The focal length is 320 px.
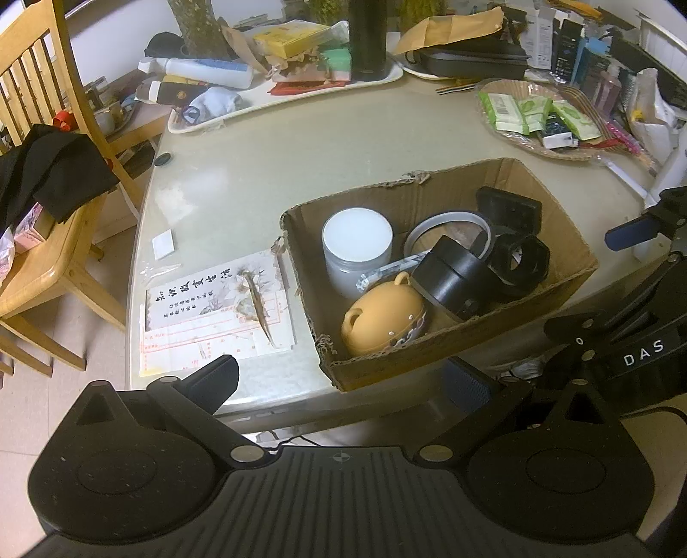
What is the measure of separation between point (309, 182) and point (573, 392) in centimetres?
35.1

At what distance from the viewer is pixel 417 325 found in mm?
228

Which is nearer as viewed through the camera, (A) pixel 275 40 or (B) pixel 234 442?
(B) pixel 234 442

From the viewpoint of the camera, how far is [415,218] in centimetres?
30.1

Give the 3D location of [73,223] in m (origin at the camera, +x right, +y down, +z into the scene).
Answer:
(-0.498, -0.117, 0.429)

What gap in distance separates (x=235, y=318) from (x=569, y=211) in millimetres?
410

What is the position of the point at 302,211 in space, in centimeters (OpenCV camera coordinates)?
(-3.1, -6.0, 25.2)

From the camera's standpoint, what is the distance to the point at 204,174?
398 millimetres

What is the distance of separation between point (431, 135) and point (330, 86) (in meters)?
0.198

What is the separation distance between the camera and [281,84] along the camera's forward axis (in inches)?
19.56

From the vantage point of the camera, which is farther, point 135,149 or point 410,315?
point 135,149

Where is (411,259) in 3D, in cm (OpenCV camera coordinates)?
(5.6, -2.2, 25.3)

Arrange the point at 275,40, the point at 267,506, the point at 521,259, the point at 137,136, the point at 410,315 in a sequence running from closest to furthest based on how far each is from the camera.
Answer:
1. the point at 267,506
2. the point at 410,315
3. the point at 521,259
4. the point at 275,40
5. the point at 137,136

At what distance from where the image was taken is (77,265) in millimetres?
441

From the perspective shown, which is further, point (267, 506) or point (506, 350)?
point (506, 350)

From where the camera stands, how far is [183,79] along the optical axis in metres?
0.445

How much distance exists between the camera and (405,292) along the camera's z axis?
0.733ft

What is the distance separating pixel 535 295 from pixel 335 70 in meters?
0.476

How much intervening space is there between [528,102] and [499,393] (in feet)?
1.686

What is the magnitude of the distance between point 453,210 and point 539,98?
31.5 cm

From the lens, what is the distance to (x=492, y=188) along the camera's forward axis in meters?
0.280

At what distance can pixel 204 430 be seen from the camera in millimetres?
67

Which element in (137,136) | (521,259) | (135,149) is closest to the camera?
(521,259)
